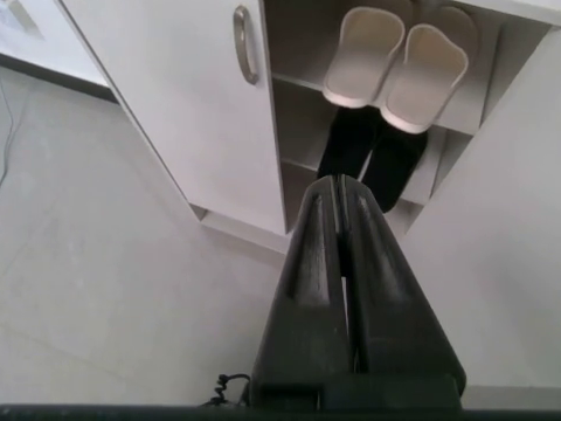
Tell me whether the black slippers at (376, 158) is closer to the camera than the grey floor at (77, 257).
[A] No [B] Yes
[B]
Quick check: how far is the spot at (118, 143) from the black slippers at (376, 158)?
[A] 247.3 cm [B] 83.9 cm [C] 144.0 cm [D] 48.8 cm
[B]
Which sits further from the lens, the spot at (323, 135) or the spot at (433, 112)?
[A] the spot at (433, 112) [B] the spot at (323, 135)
[B]
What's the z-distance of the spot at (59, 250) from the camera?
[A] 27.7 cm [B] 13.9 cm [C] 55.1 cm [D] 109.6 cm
[D]
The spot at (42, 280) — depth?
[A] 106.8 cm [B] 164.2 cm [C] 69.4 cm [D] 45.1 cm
[A]
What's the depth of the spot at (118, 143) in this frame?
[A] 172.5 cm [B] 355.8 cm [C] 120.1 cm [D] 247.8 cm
[C]
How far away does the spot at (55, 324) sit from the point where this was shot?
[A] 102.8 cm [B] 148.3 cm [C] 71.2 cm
[A]
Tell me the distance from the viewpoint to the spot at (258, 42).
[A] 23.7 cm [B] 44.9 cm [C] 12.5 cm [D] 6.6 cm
[B]
